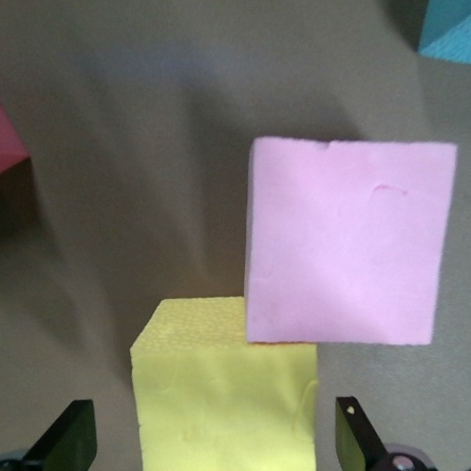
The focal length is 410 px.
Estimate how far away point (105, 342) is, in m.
0.189
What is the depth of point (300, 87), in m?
0.170
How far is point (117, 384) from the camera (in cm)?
19.3
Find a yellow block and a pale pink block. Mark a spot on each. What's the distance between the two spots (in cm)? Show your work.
Yellow block: at (225, 403), depth ≈ 13.2 cm
Pale pink block: at (347, 217), depth ≈ 12.2 cm
Difference in the image plane ≈ 7.0 cm
Depth difference = 13.2 - 12.2 = 1.0 cm
Distance = √(difference in the image plane² + depth difference²) = √(7.0² + 1.0²) = 7.1 cm
